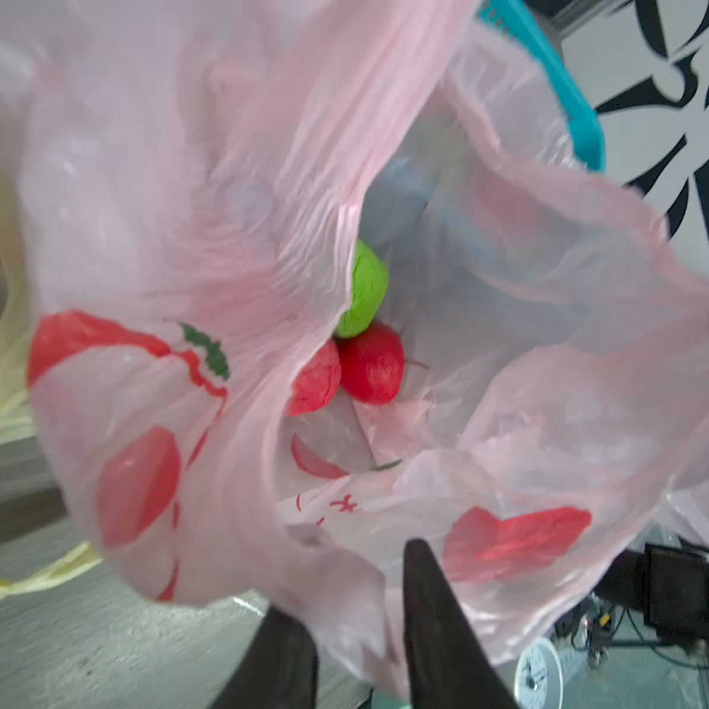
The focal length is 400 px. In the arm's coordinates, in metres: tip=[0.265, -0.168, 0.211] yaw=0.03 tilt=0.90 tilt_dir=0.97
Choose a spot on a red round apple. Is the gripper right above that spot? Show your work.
Red round apple: pixel (370, 367)
Where the gripper would land: (170, 487)
Offset right in the picture ≈ 0.100 m
Offset up in the picture ≈ 0.070 m
Picture right, in the arm's axes = (cos(yaw), sin(yaw)) = (cos(0.03), sin(0.03)) = (1.000, 0.030)
Picture up, in the arm's axes = (-sin(yaw), cos(yaw)) = (-0.030, 1.000)
Move = offset right × picture right + offset up × picture up = 0.100 × (1.000, 0.030) + 0.070 × (-0.030, 1.000) = (0.098, 0.073) m
New position = tip + move = (0.265, -0.168) + (0.098, 0.073) = (0.363, -0.095) m
Distance to move = √(0.098² + 0.073²) = 0.122 m
Lined up (within 0.02 m)? 0.122 ≥ 0.02, so no
